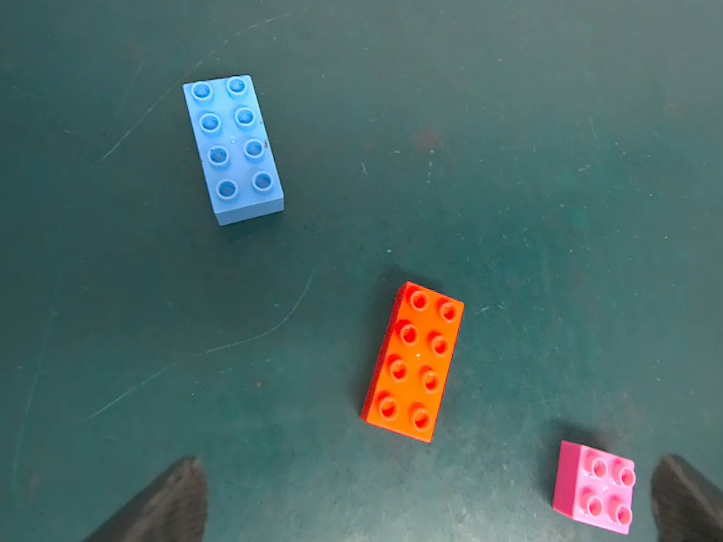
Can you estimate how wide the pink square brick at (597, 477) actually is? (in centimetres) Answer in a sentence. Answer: Edge to edge, the pink square brick at (597, 477) spans 3.6 centimetres.
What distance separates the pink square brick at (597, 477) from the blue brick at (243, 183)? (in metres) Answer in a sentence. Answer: As the crow flies, the pink square brick at (597, 477) to the blue brick at (243, 183) is 0.213 metres.
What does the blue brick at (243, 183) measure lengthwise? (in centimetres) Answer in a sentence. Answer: Measured end to end, the blue brick at (243, 183) is approximately 6.7 centimetres.
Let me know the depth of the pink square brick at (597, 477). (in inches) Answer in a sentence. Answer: From where the picture was taken, the pink square brick at (597, 477) is about 8.6 inches away.
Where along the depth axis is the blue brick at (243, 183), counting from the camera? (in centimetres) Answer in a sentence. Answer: From where the picture was taken, the blue brick at (243, 183) is about 21.1 centimetres away.
